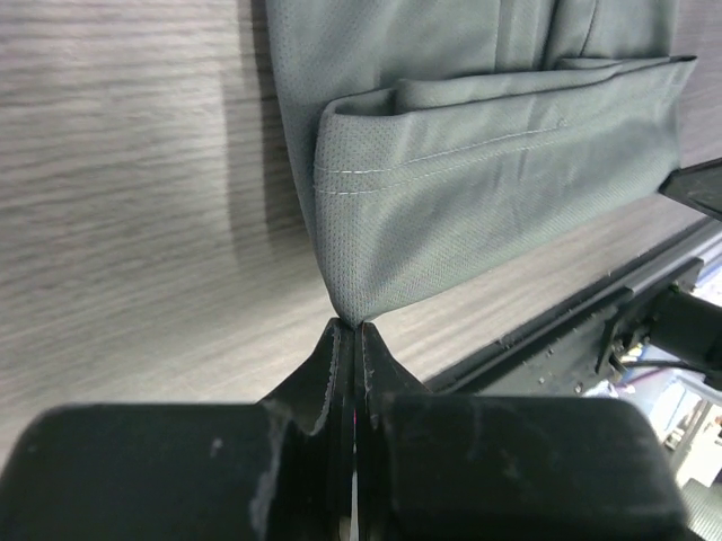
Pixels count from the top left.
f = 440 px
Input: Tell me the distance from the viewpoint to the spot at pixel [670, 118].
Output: 25.6 cm.
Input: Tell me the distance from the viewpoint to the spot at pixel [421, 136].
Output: 15.1 cm.
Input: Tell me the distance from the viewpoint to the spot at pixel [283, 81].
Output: 12.6 cm.
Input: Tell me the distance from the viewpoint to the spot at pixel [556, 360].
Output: 36.1 cm.
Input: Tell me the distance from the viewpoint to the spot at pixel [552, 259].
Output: 28.6 cm.
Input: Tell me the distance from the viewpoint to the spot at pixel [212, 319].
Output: 14.7 cm.
